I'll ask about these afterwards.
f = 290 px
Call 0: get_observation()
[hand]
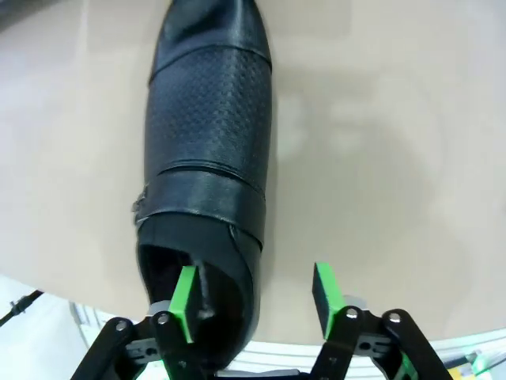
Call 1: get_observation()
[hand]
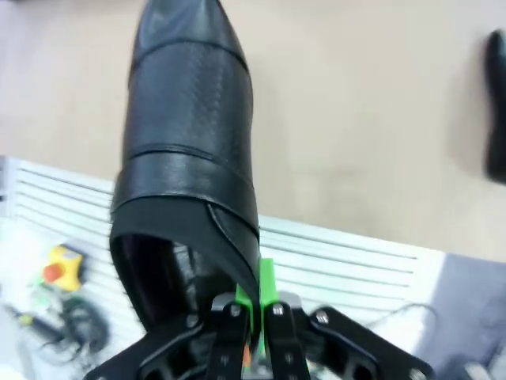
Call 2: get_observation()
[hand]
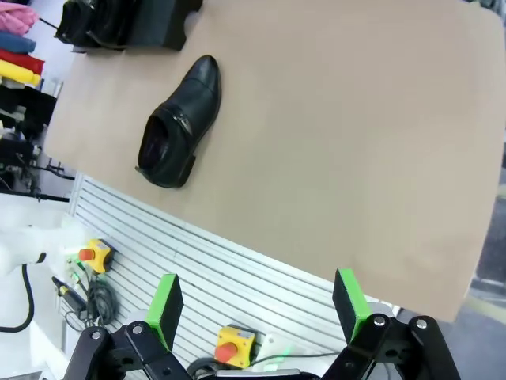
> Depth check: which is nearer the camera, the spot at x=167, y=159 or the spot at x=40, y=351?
spot at x=167, y=159
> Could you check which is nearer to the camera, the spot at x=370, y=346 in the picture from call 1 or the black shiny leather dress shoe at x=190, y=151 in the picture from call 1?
spot at x=370, y=346 in the picture from call 1
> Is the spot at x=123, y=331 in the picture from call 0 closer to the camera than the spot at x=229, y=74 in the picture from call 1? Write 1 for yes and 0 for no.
1
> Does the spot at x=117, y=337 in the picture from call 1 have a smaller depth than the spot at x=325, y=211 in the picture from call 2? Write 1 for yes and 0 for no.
0
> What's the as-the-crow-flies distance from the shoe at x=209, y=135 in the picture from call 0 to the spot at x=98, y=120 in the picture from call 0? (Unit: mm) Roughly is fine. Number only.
141
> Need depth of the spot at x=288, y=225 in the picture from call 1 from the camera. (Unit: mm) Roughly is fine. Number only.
513
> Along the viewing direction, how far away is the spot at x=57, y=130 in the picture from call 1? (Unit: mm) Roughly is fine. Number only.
390
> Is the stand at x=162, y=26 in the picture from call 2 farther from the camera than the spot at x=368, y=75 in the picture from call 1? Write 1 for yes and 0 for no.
1
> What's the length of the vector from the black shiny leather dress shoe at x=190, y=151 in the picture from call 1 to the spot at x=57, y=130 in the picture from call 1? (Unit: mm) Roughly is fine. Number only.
414
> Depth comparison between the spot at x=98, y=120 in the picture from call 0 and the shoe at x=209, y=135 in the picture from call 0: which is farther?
spot at x=98, y=120 in the picture from call 0
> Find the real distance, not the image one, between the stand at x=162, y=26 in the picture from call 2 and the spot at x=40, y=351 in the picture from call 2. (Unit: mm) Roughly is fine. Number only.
1192
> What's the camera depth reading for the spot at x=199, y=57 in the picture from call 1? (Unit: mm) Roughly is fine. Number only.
130
